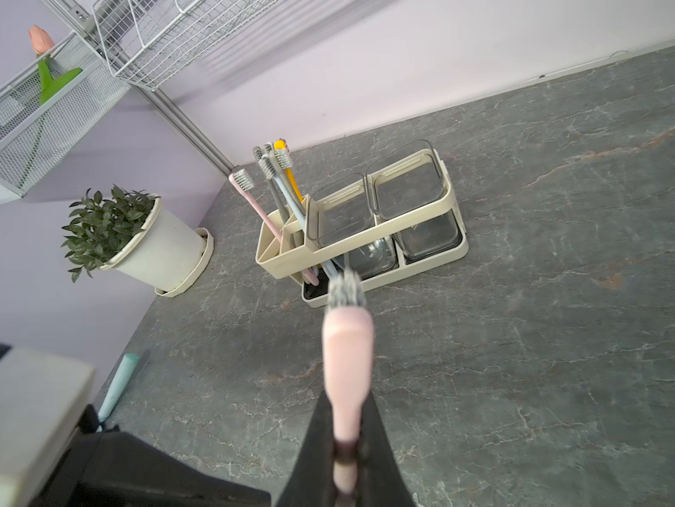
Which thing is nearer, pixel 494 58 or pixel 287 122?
pixel 494 58

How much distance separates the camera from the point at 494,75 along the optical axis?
0.436m

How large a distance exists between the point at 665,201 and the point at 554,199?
0.084 meters

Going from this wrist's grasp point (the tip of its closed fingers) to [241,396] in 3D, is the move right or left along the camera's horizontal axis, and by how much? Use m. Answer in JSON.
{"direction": "left", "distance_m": 0.132}

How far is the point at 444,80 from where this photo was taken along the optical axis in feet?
1.533

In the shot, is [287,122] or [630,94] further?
[287,122]

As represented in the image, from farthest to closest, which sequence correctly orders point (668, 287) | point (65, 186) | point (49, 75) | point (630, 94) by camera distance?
point (65, 186) → point (49, 75) → point (630, 94) → point (668, 287)

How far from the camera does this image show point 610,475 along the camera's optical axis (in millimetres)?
198

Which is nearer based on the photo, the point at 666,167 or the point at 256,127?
the point at 666,167

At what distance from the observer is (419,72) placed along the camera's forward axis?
0.469 m

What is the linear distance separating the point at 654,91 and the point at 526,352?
0.328 metres

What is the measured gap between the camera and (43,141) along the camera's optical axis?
45.2 cm

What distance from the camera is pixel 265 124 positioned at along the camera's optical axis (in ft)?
2.216

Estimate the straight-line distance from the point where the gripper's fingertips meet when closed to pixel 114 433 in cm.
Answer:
11.4

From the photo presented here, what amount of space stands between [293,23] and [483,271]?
48.3cm

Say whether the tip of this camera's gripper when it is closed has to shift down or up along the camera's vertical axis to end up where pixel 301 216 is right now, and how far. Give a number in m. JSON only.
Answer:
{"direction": "up", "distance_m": 0.088}

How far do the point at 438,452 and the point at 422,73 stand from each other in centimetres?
49.8

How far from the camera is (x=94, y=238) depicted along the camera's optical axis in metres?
0.491

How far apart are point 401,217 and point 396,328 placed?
0.123m

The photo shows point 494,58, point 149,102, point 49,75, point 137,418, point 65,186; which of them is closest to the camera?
point 494,58

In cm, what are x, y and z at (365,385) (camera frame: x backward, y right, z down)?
(-7.2, 0.7, 3.1)

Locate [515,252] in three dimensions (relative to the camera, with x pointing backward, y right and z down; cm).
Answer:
(-30.4, 19.3, -0.1)

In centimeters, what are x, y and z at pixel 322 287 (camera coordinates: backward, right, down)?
(-39.5, -2.0, 4.4)

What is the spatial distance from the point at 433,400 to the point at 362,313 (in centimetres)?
25.4

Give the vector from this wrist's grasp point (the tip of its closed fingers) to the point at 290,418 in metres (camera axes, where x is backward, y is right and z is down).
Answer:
(-0.244, -0.056, 0.133)

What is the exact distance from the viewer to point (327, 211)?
0.348m

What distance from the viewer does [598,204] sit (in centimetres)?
28.7
